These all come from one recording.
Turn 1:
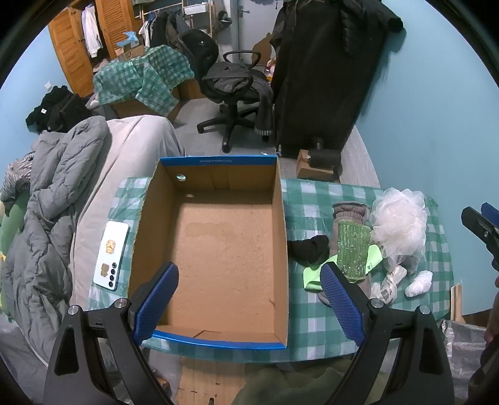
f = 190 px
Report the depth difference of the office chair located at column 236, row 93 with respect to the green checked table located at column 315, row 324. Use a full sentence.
The additional distance from the camera to the office chair located at column 236, row 93, beyond the green checked table located at column 315, row 324, is 27.6 inches.
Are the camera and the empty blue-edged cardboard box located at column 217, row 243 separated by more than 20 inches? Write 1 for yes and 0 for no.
0
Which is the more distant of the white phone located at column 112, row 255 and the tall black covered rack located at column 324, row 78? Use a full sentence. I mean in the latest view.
Between the white phone located at column 112, row 255 and the tall black covered rack located at column 324, row 78, the one lying at greater depth is the tall black covered rack.
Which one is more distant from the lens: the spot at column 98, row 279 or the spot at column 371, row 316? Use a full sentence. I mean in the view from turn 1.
Seen from the camera, of the spot at column 98, row 279 and the spot at column 371, row 316 the further one is the spot at column 98, row 279.
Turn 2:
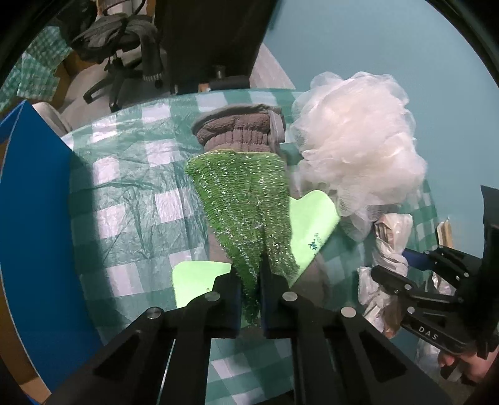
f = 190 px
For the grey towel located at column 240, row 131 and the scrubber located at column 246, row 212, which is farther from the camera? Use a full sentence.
Given the grey towel located at column 240, row 131 and the scrubber located at column 246, row 212, the farther one from the lens is the grey towel.
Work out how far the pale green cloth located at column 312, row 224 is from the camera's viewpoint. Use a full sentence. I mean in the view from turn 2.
From the lens, the pale green cloth located at column 312, row 224 is about 6.3 inches away.
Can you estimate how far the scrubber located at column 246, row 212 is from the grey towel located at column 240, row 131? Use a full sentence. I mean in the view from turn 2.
The grey towel located at column 240, row 131 and the scrubber located at column 246, row 212 sit about 2.8 inches from each other.
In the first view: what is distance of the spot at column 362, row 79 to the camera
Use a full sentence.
Relative to the camera, the spot at column 362, row 79 sits at a depth of 28.0 inches.
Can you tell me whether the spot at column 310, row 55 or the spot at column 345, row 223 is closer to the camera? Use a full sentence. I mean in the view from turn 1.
Out of the spot at column 310, row 55 and the spot at column 345, row 223, closest to the camera is the spot at column 345, row 223.
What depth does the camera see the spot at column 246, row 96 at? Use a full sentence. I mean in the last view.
Looking through the camera, the spot at column 246, row 96 is about 8.8 inches away.
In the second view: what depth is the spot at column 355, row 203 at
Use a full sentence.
Looking through the camera, the spot at column 355, row 203 is about 5.8 inches away.
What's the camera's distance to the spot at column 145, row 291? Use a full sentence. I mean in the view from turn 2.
From the look of it, the spot at column 145, row 291 is 6.0 inches from the camera.
